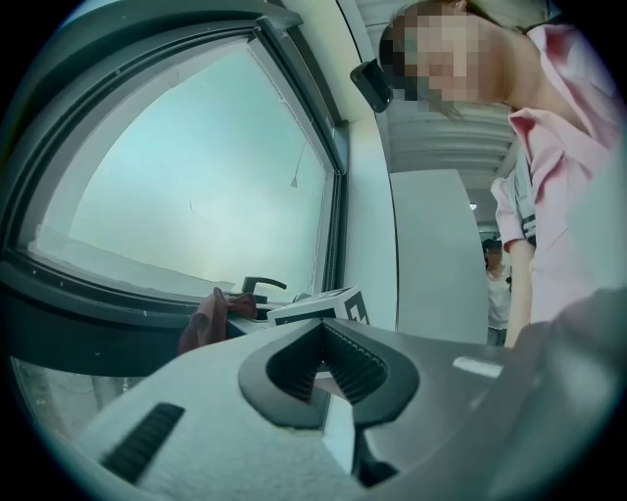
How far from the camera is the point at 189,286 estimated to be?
0.214 m

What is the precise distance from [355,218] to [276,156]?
52.4cm

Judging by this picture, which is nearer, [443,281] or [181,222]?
[181,222]

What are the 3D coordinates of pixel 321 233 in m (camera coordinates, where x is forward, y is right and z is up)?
(0.742, 0.023, 0.068)

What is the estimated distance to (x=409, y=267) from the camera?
61.7 centimetres

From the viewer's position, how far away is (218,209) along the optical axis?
276mm

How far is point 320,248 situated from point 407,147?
5.313 feet

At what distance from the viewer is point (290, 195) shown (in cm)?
51.9

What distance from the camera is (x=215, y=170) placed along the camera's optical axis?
26.1 centimetres

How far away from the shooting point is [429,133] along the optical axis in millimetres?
1075

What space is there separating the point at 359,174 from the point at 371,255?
22.66 inches

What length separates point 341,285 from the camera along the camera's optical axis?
0.671 meters

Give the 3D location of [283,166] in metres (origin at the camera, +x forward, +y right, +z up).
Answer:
(0.481, -0.119, 0.284)

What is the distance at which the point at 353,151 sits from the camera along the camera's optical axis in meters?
1.035

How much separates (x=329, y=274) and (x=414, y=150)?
5.737ft

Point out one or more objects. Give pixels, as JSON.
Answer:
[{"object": "handle", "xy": [249, 284]}, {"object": "cloth", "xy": [209, 318]}]

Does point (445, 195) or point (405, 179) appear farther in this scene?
point (405, 179)
